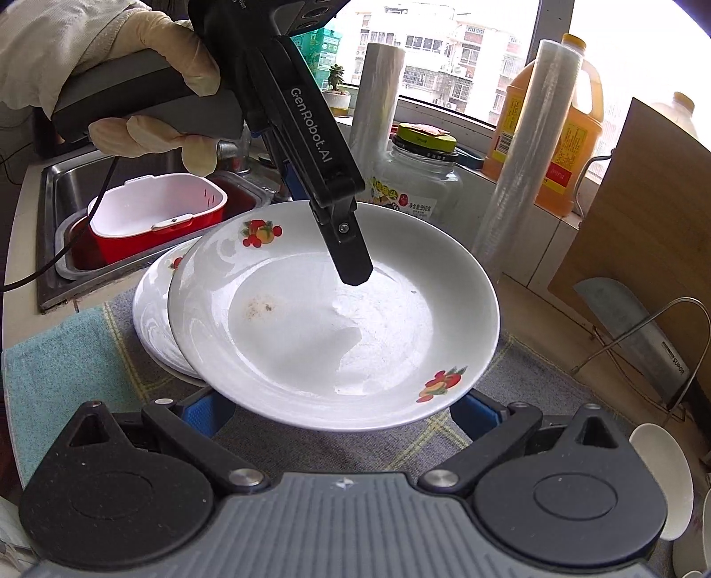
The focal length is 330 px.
camera range to the surface at [233, 70] ... 123 mm.
distance camera to the surface at [292, 134] ... 116 mm.
true distance the surface at [292, 134] to the surface at [550, 250] ... 386 mm.
the surface at [502, 416] depth from viewpoint ... 91 mm.
deeper of the surface at [133, 368] and the surface at [273, 338] ... The surface at [133, 368].
the surface at [279, 131] depth value ... 123 mm.
distance from camera to the surface at [550, 250] ... 370 mm.
